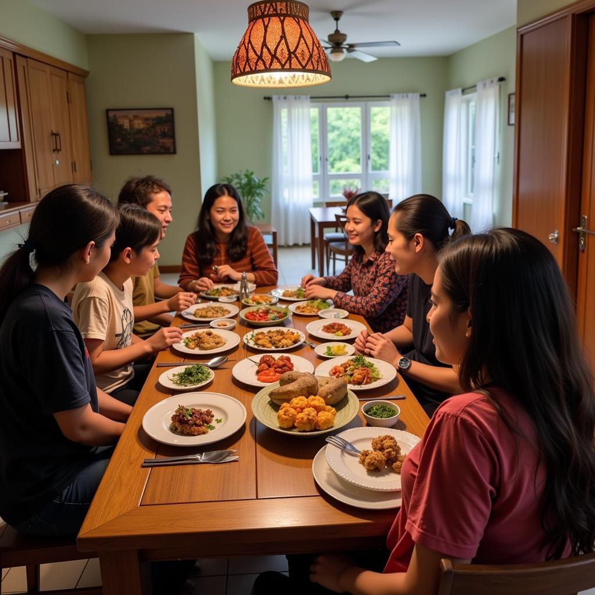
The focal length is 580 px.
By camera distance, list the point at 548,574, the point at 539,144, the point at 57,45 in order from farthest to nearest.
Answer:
the point at 57,45
the point at 539,144
the point at 548,574

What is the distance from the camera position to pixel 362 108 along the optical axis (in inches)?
359

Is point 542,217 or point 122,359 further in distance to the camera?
point 542,217

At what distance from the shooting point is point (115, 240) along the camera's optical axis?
84.9 inches

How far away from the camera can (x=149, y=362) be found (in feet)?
9.16

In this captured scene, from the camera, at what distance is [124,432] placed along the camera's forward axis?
147cm

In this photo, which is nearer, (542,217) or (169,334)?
(169,334)

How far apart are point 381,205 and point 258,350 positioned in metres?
1.05

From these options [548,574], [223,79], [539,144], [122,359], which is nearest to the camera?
[548,574]

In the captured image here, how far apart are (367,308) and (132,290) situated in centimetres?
102

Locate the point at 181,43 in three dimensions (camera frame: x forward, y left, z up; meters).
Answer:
(6.44, 1.28, 2.81)

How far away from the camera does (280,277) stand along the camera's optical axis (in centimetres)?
700

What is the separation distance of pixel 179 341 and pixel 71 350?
73 cm

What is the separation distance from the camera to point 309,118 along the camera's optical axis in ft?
29.4

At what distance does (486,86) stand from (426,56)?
1989 mm

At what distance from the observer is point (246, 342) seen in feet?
7.05

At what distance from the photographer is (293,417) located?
139 cm

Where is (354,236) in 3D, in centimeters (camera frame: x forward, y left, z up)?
(277, -27, 29)

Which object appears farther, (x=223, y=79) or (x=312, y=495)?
(x=223, y=79)

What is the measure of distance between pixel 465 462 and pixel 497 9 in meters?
6.16

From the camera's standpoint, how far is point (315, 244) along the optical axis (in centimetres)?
771

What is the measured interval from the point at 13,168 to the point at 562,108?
414 cm

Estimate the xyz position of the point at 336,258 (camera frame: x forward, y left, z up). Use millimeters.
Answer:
(6977, -464, 464)
